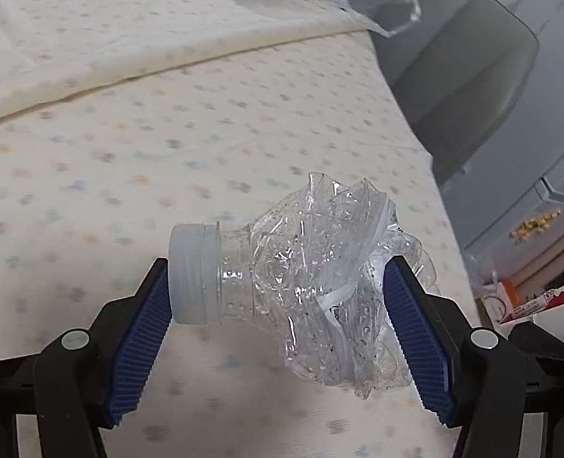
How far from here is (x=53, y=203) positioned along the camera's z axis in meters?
0.18

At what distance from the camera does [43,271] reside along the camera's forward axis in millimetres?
161

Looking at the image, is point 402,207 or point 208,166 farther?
point 402,207

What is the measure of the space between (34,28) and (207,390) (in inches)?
11.76

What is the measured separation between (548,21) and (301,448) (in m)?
1.22

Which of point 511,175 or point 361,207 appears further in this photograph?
point 511,175

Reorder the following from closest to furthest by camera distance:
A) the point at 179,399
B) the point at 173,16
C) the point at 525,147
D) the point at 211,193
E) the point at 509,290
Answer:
1. the point at 179,399
2. the point at 211,193
3. the point at 173,16
4. the point at 525,147
5. the point at 509,290

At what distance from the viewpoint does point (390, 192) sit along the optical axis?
30.7 cm

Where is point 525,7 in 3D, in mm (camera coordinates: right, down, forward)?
(777, -654, 891)

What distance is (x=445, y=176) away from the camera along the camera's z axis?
64.2 centimetres

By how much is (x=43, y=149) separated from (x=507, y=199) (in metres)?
1.17

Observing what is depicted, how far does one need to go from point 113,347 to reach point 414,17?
0.49 metres

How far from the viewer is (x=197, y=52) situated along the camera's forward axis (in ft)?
0.96

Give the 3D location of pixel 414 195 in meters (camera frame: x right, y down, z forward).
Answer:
(0.113, -0.027, 0.318)

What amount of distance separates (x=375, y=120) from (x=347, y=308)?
0.952 feet

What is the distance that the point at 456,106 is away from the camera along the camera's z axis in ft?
2.07

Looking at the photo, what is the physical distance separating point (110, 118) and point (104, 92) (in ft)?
0.09

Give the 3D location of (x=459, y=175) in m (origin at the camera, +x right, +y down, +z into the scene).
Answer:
(0.602, -0.164, 1.209)

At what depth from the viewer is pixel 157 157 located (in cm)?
22.9

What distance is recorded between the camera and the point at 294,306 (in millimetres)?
111

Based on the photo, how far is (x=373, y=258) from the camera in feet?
0.41

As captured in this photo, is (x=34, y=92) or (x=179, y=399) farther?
(x=34, y=92)

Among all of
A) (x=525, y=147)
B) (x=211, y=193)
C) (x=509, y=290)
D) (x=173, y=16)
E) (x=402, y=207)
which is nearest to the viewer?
(x=211, y=193)
